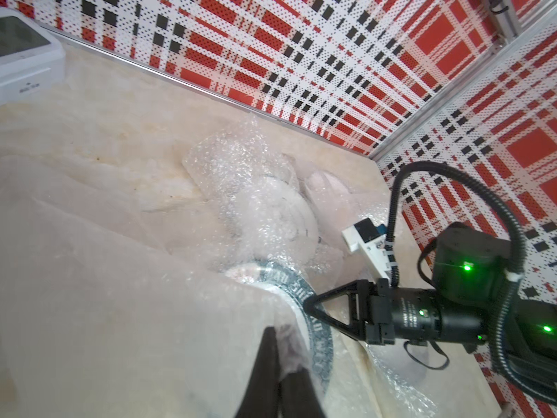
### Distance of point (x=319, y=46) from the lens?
553 mm.

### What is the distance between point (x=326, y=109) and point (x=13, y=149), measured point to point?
670 mm.

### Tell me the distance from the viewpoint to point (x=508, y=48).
622 mm.

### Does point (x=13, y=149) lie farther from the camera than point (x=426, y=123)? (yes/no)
No.

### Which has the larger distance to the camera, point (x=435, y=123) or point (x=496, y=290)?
Point (x=435, y=123).

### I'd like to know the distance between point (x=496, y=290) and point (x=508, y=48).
733 mm.

